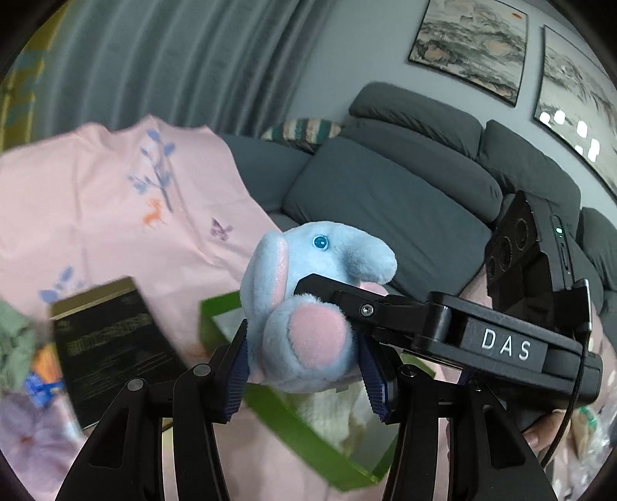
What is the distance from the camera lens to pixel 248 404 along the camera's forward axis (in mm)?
230

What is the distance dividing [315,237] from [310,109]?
1345mm

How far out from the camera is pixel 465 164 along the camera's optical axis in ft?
2.18

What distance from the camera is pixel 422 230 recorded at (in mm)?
621

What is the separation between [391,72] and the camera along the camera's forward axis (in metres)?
0.84

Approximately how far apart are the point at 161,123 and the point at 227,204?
1.029 ft

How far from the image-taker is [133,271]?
1.082 feet

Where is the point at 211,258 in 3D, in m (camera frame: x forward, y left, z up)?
(0.443, 0.187, 0.010)

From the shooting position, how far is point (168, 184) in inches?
17.57

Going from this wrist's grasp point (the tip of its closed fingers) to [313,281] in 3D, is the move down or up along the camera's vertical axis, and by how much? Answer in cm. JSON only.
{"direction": "up", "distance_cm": 2.7}

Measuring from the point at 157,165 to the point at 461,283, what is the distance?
831 millimetres

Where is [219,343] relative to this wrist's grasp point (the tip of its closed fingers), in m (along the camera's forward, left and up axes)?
(0.107, 0.095, -0.053)

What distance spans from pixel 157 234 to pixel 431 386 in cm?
50.2

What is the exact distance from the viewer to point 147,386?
64 millimetres

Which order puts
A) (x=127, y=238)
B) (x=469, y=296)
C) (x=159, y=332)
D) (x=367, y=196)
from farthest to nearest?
(x=367, y=196)
(x=469, y=296)
(x=127, y=238)
(x=159, y=332)

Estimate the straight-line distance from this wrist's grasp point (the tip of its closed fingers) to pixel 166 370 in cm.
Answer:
12.4

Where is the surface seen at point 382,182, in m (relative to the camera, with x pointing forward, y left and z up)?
(0.691, -0.239, 0.255)

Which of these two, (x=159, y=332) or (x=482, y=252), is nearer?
(x=159, y=332)

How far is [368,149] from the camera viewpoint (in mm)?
766

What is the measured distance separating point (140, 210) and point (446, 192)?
0.90 meters

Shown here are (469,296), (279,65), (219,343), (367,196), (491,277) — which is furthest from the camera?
(279,65)

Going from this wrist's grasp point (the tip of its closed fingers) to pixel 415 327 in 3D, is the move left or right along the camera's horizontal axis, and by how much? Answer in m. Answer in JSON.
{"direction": "right", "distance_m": 0.034}

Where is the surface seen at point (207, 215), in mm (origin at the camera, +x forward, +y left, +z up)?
(500, 225, 109)

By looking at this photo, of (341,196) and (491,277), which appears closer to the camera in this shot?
(491,277)

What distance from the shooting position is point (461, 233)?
59.1cm

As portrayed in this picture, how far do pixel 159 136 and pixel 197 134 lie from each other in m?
0.16

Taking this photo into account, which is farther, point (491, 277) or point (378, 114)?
point (378, 114)
